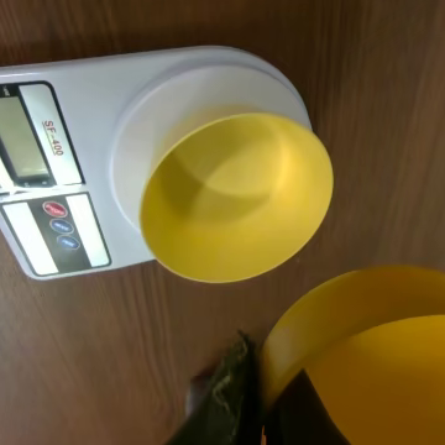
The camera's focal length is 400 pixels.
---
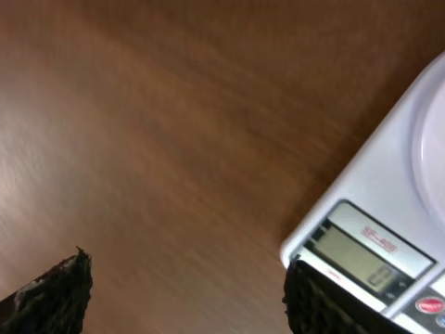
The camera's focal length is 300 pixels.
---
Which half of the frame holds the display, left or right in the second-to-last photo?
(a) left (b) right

(a) left

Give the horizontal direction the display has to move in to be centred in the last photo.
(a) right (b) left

(b) left

